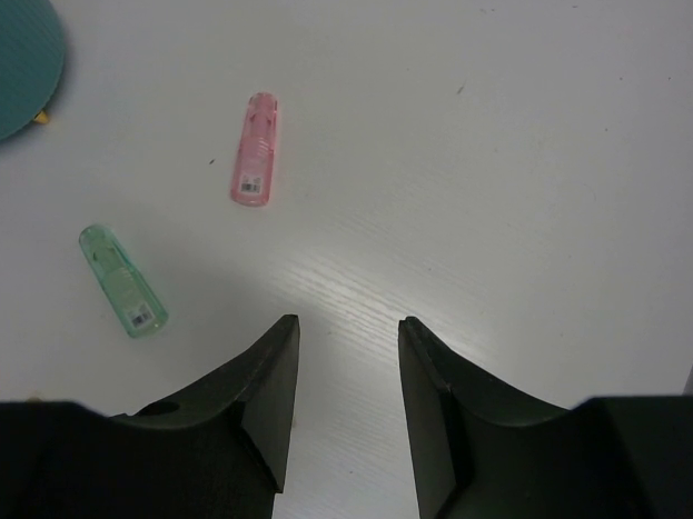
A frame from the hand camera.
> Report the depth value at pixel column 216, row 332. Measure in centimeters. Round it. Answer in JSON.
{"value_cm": 31}
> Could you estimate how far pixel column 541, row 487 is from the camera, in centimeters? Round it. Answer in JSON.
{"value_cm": 5}
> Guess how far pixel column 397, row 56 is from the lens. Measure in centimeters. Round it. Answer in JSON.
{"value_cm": 35}
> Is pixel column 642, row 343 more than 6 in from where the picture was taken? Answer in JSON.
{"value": true}
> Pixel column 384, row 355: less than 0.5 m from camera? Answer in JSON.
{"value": true}
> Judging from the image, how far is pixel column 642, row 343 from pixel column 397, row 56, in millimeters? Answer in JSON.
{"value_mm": 303}
